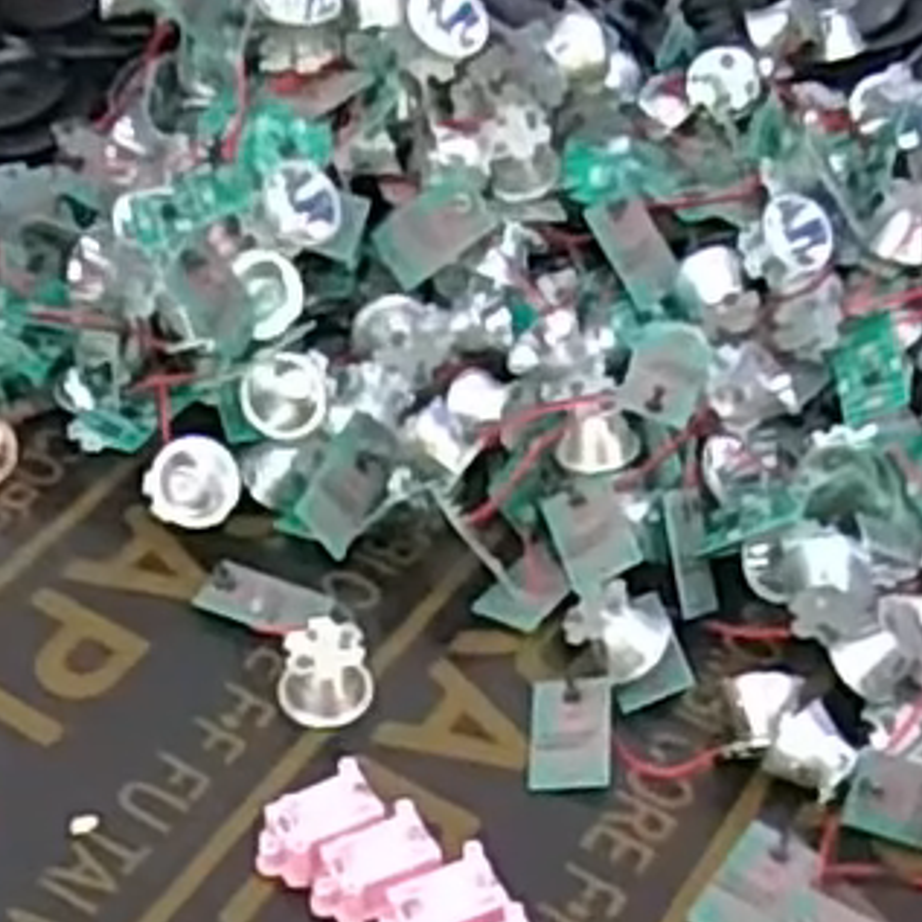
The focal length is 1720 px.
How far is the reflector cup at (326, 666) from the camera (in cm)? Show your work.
Endpoints: (325, 615), (325, 731)
Real span ≈ 2.9 cm
Span in the image = 731 − 615 = 116 px
Depth = focal length × real span ÷ span in the image = 1720 × 2.9 ÷ 116 = 43.0 cm
